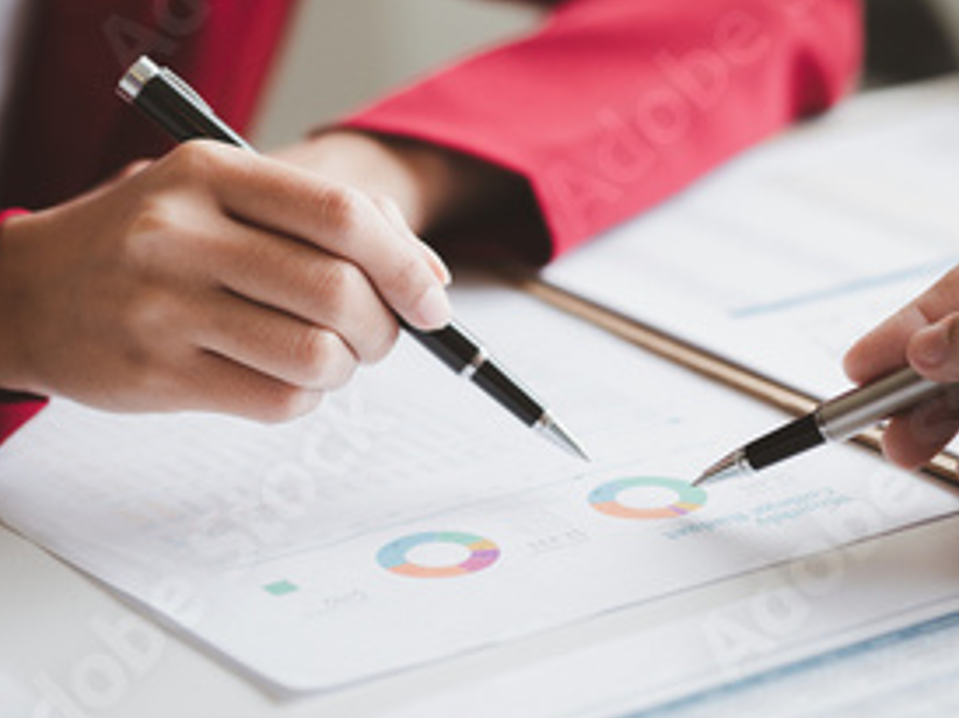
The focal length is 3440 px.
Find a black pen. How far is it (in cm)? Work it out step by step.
Pixel: (439, 344)
Endpoints: (131, 68), (586, 457)
Apparent size = √((586 − 131)² + (457 − 68)²) = 599 px
Actual size ≈ 16.2 cm
Distance = focal length × actual size ÷ apparent size = 3440 × 16.2 ÷ 599 = 93.0 cm
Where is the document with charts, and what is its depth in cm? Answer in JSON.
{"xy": [432, 506], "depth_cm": 89.3}
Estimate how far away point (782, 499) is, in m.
0.898
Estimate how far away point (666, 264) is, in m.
1.058
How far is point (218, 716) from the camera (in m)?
0.800
